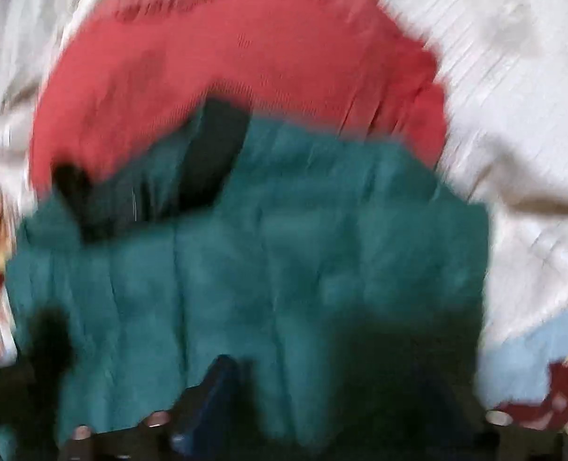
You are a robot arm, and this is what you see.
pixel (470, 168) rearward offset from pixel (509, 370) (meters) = 0.06
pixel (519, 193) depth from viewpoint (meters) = 0.18
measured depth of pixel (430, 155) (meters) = 0.20
